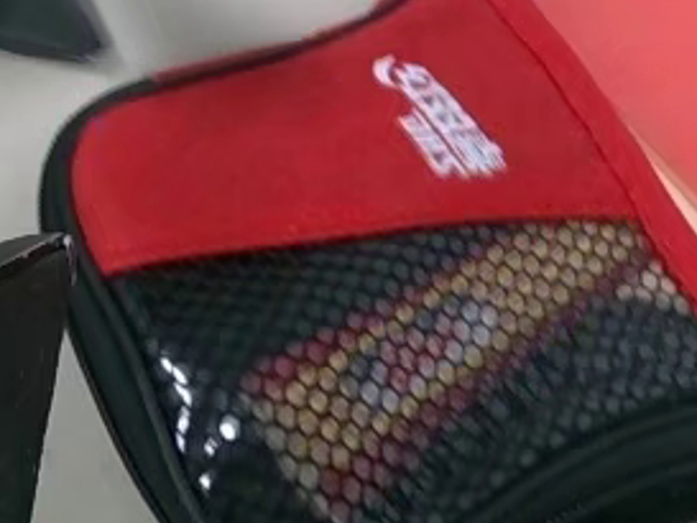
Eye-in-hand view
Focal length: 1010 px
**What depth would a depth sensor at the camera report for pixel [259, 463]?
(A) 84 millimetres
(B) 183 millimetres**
B

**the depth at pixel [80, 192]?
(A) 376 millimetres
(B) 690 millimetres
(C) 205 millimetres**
C

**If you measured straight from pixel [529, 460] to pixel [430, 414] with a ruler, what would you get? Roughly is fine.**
19 millimetres

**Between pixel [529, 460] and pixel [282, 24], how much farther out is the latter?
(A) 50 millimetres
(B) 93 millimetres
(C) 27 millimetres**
A

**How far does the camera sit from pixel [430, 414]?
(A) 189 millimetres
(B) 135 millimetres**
A

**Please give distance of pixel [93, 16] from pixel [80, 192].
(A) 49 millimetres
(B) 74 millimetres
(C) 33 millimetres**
A

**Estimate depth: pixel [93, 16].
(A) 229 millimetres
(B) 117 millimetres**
A

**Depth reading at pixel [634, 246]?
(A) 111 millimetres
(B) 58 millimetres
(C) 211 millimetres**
C

